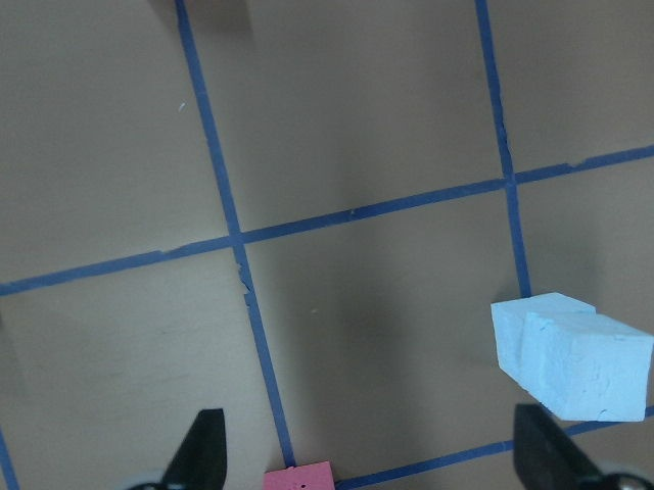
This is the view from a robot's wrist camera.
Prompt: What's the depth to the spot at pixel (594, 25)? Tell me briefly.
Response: Depth: 0.401 meters.

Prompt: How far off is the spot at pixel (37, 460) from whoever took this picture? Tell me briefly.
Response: It's about 0.409 meters away.

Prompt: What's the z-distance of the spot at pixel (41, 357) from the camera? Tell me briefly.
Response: Roughly 0.400 meters.

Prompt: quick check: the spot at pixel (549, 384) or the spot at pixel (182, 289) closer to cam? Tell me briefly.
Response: The spot at pixel (549, 384) is in front.

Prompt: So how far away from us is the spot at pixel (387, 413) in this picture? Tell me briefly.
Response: Its depth is about 0.427 meters.

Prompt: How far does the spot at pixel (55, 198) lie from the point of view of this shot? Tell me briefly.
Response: It's 0.387 meters away.

